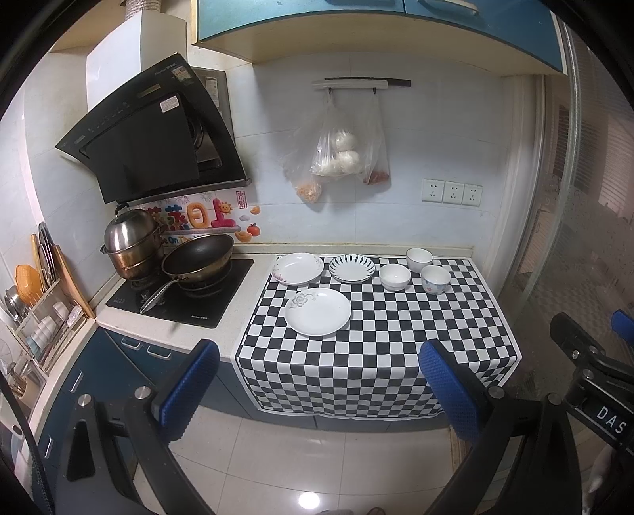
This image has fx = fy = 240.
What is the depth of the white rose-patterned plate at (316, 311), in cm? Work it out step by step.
Actual size ~ 20.8 cm
Opposite edges: (284, 311), (351, 311)
Size in the image = 351 - 284 = 67 px
Depth = focal length * actual size / size in the image = 240 * 20.8 / 67 = 74.5 cm
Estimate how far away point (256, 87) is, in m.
0.651
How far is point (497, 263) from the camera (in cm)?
77.6
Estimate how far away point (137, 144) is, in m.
0.586
